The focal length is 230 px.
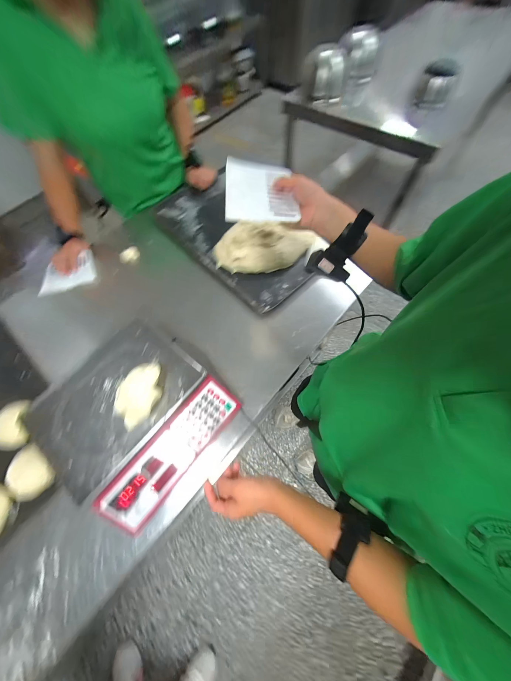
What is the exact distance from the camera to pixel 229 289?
0.650 m

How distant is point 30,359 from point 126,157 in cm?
65.1

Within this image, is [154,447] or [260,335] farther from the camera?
[260,335]

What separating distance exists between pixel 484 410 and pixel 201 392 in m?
0.414

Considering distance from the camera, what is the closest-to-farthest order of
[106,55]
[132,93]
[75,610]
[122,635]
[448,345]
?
[448,345] → [75,610] → [106,55] → [132,93] → [122,635]

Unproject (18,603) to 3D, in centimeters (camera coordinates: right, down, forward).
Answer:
(-42.4, 47.0, 40.2)

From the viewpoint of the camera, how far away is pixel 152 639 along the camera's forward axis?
2.992 feet

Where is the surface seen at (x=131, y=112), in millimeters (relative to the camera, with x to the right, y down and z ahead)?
(-395, -728, 718)

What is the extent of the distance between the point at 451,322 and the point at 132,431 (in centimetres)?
48.4

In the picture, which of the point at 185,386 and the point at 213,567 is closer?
the point at 185,386

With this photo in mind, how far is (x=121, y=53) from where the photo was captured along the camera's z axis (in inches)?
24.11

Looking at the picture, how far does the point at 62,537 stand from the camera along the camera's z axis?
1.426 ft

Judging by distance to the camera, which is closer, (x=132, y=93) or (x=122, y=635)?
(x=132, y=93)

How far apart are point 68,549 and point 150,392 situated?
34.1cm

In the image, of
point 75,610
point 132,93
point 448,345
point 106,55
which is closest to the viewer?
point 448,345

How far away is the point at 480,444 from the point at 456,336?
86 millimetres

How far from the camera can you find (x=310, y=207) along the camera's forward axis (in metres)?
0.350

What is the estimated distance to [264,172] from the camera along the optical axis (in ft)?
1.327

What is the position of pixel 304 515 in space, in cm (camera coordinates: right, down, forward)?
(6.5, 23.6, 30.2)

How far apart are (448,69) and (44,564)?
8.754ft

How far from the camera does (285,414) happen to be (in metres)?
1.198

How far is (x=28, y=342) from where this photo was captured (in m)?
0.597

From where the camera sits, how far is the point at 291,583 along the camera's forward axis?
0.974 m
